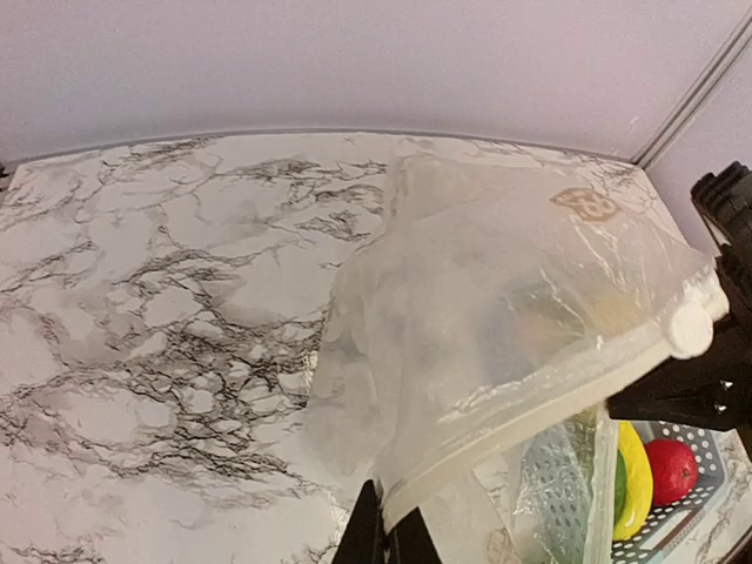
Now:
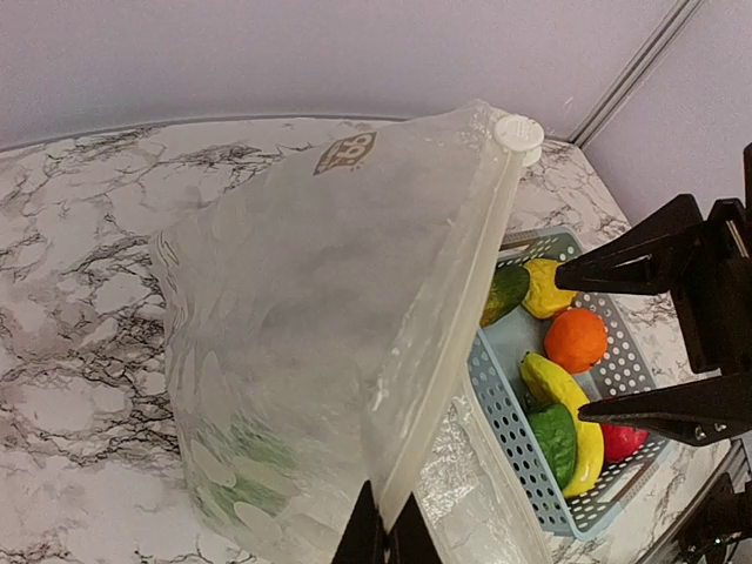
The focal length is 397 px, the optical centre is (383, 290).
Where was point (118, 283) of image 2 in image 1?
[169, 297]
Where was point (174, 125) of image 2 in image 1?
[232, 136]
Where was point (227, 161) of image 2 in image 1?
[285, 176]
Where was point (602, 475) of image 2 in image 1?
[647, 518]
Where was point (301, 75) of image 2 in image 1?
[362, 89]
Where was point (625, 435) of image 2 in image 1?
[675, 479]
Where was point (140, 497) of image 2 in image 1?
[179, 513]
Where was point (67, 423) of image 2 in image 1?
[110, 434]
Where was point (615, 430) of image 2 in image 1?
[665, 473]
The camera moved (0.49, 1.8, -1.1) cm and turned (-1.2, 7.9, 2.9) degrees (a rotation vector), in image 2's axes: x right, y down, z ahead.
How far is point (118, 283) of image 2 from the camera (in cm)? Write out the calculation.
Match in image 1: (169, 297)
Lens distortion: too large to triangulate
Depth: about 32.6 cm
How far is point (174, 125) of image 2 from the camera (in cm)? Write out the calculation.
Match in image 1: (232, 136)
Lens distortion: too large to triangulate
Depth: about 44.0 cm
